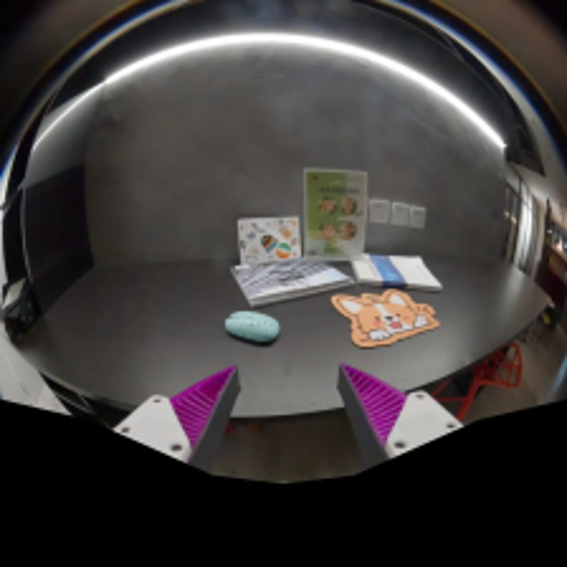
Q1. Which has the larger distance to the camera, the blue-edged sheet at <398, 269> or the pale teal mouse at <251, 325>?
A1. the blue-edged sheet

Q2. Camera-to-smaller card at <269, 239> range?
A2. 72.9 cm

Q3. Work out which of the spot at pixel <340, 112> and the orange cat-shaped mouse mat at <386, 317> is closer to the camera.
A3. the orange cat-shaped mouse mat at <386, 317>

Q4. The dark table at <153, 317> and the booklet at <284, 279>: which of them is farther from the lens?
A4. the booklet

Q5. Is the spot at pixel <413, 342> less than 30 cm away from where the picture was taken? Answer yes or no.
A5. no

Q6. What distance separates the spot at pixel <168, 312> from the camera?
A6. 46.7 cm

Q7. Looking at this photo, is the spot at pixel <284, 289> or the spot at pixel <406, 175> farther from where the picture was taken?
A7. the spot at pixel <406, 175>

Q8. Estimate how far from the lens the green-and-white card at <335, 211> is.
A8. 67.9 cm

